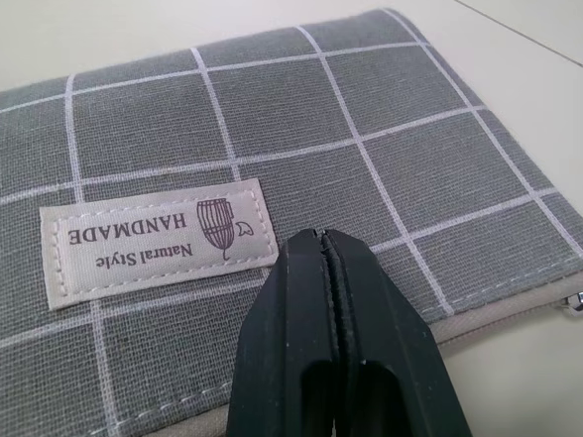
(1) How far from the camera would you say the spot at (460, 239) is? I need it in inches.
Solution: 4.1 in.
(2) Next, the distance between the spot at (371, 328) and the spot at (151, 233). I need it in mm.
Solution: 60 mm.
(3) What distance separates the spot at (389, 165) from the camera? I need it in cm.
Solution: 11.8 cm.
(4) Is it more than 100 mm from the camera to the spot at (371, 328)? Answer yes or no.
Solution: No.
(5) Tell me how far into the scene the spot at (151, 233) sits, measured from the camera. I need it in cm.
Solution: 9.7 cm.
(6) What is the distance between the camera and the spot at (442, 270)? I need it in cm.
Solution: 10.0 cm.
